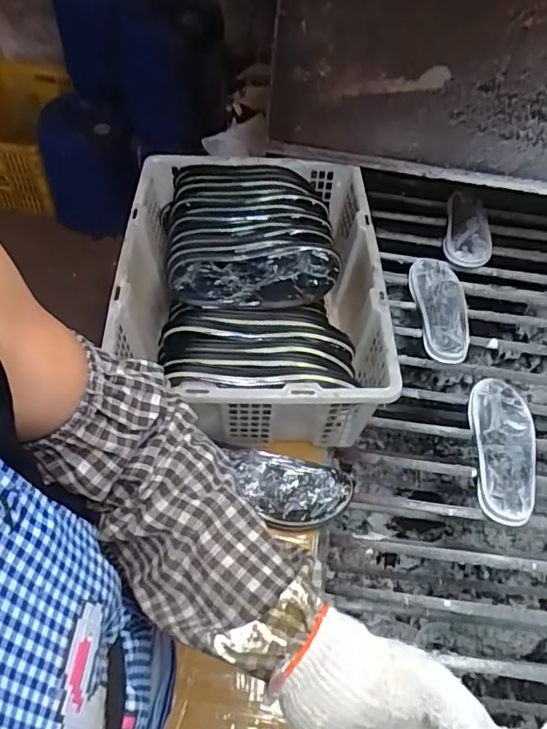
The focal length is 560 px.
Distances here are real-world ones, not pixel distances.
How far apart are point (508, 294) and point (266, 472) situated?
708 mm

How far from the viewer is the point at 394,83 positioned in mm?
885

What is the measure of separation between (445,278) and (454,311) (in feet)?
0.287

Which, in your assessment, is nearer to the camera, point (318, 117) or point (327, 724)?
point (327, 724)

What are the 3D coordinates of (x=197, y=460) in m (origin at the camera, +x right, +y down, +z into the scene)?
(-0.058, 0.073, 0.421)

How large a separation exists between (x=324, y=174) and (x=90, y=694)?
0.850m

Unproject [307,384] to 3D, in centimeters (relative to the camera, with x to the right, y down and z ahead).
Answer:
(3.9, 2.3, 64.1)

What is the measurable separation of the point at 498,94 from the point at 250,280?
0.491 m

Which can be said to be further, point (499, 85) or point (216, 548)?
point (499, 85)

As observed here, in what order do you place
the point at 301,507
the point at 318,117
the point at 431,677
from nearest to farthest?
the point at 431,677 < the point at 301,507 < the point at 318,117

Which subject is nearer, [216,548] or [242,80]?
[216,548]

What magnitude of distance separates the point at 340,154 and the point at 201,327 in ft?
1.548

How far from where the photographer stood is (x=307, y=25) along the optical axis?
0.840 metres

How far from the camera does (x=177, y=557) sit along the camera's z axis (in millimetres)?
399

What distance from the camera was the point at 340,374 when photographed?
2.167 ft

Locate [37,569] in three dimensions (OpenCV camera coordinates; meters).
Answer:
(-0.122, 0.106, 0.289)

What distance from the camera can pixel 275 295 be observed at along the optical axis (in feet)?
2.698

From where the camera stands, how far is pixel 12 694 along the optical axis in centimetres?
26.8

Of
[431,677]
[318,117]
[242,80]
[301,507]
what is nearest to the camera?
[431,677]

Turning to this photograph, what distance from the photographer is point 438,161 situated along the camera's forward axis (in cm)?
95.4

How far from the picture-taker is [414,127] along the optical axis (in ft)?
3.041

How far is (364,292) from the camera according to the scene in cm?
83.2

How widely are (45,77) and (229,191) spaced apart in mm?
2064
